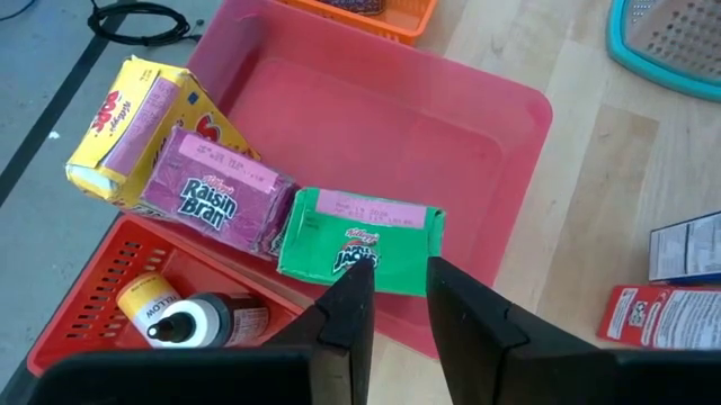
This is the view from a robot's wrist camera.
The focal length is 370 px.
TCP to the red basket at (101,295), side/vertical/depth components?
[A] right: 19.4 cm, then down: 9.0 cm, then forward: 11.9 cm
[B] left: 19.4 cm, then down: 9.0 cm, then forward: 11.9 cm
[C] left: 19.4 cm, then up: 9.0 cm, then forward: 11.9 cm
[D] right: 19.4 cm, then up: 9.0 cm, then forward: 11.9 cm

B

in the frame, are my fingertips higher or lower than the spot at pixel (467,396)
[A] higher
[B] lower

A

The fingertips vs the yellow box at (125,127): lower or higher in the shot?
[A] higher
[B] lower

B

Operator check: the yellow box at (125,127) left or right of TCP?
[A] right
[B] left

B

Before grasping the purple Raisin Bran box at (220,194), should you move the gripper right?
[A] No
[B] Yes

A

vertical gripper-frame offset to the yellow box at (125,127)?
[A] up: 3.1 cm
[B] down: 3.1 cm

A

